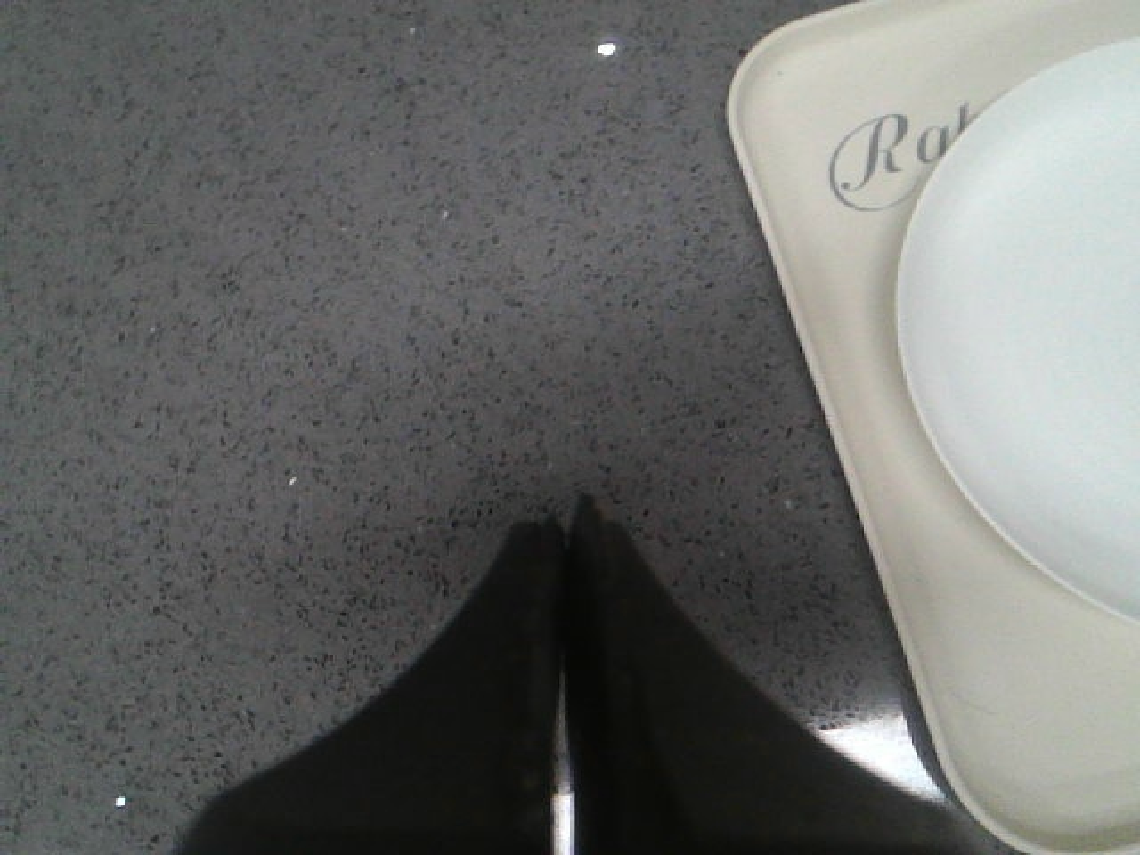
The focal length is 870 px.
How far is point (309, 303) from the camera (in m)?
0.317
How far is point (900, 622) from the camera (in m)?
0.254
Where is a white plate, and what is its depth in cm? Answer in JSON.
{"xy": [1019, 268], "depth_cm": 28.6}
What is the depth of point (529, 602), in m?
0.092
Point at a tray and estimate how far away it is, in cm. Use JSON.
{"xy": [848, 102], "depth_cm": 30.8}
